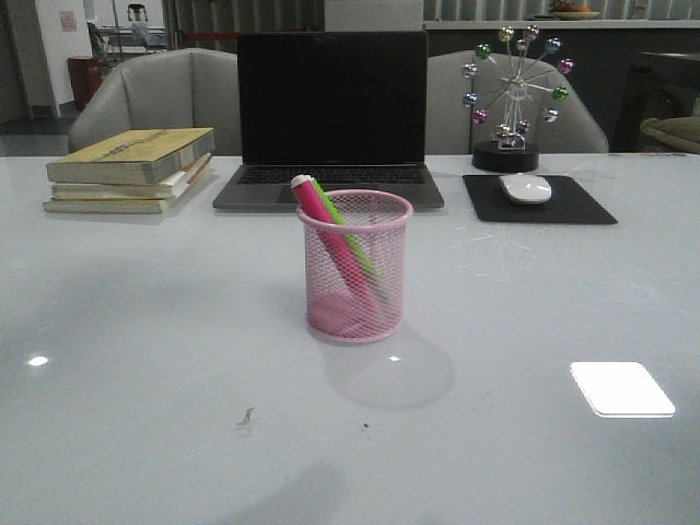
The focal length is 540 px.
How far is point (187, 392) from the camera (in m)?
0.373
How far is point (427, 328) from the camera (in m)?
0.446
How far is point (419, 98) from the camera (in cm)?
85.9
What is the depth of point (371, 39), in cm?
84.6
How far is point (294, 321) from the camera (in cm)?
45.9
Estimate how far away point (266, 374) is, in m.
0.389
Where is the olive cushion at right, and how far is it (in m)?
(683, 131), 1.557 m
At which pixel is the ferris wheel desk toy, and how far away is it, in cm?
(508, 150), 87.8 cm
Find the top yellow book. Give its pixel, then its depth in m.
(143, 161), 0.680 m
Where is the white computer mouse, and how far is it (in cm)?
(525, 188), 70.5 cm
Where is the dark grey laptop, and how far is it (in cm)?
(349, 109), 86.6 cm
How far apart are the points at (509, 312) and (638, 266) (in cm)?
18.1
